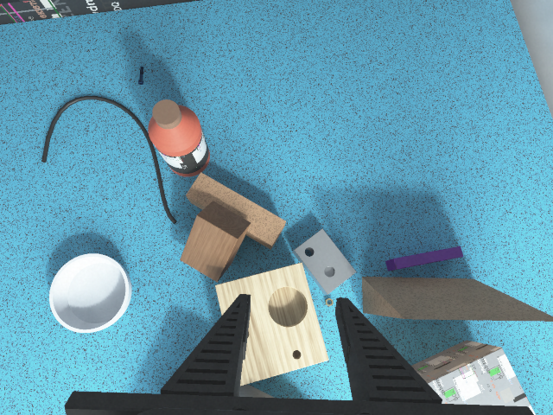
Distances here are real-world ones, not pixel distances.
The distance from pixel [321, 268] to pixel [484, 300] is 19.2 centimeters.
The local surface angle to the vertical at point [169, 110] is 90°.
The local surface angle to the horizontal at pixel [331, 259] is 0°.
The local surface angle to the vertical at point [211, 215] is 43°.
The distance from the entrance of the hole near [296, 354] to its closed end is 1.3 centimeters.
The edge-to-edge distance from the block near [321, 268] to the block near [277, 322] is 0.7 centimeters.
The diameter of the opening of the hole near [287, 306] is 4.7 centimeters.
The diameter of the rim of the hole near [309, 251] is 1.2 centimeters.
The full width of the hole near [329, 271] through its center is 1.4 centimeters.
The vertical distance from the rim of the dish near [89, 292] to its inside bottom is 2.7 centimeters.
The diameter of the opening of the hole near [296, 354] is 1.0 centimeters.
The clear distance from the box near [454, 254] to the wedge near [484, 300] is 0.8 centimeters.
